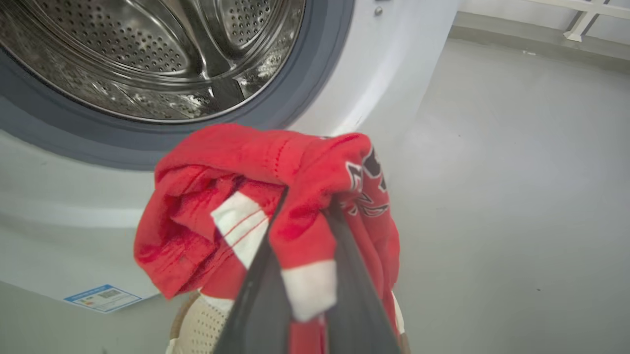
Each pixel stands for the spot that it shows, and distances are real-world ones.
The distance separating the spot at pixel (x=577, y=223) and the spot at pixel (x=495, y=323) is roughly 37.1 cm.
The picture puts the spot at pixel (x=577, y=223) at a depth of 57.4 cm.
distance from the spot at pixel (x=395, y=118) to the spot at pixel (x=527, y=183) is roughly 57.2 cm
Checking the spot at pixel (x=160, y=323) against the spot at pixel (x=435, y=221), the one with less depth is the spot at pixel (x=160, y=323).
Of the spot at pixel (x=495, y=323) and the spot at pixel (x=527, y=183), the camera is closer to the spot at pixel (x=495, y=323).
